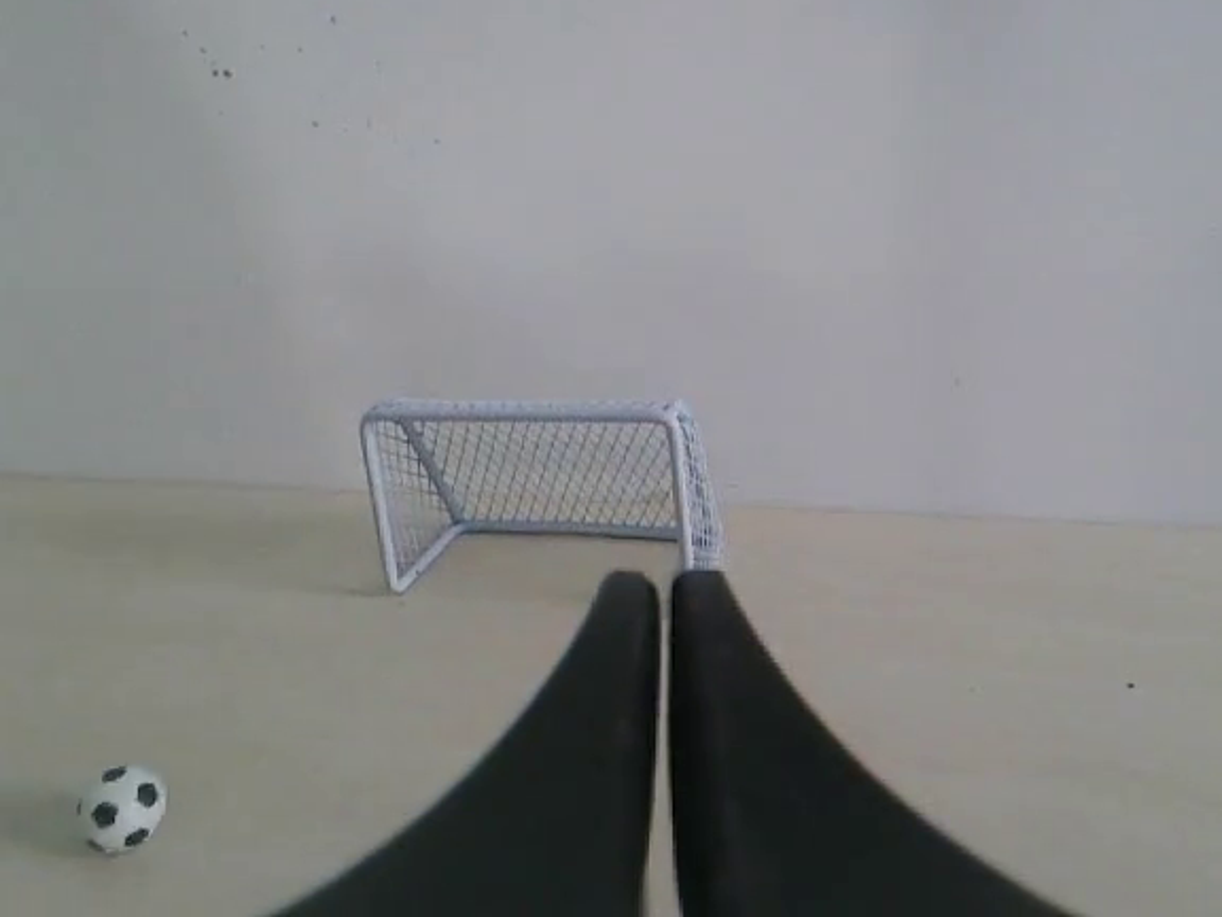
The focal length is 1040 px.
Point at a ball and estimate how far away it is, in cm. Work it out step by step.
Position in the image: (119, 811)
Endpoints: (93, 783), (150, 835)
Size in pixels = √((150 - 93)² + (835 - 783)²) = 77 px
Actual size ≈ 3.6 cm
Distance from the camera = focal length · actual size / size in pixels = 1040 · 3.6 / 77 = 48.6 cm
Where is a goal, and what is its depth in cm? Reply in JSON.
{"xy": [609, 470], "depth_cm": 73.0}
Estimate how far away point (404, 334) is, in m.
0.761
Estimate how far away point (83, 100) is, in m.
0.761
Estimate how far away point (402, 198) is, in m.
0.723
